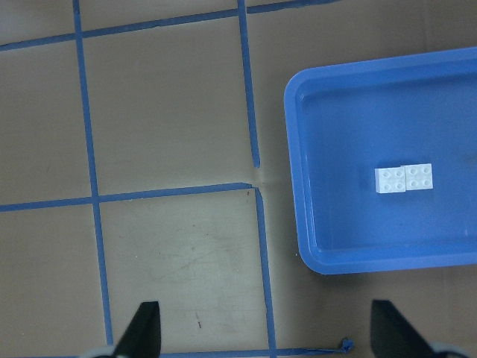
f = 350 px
Q1. How far is the white block at pixel x=390, y=178 beyond where the jaws currently end, along the gripper axis? I need it in cm. Roughly is fine. Tell me briefly.
A1. 29 cm ahead.

Q2. How far must the end effector travel sideways and vertically to aim directly at the white block at pixel x=390, y=178? I need it in cm. Roughly is fine. Tell me briefly.
A2. Move 18 cm to the right and 3 cm up.

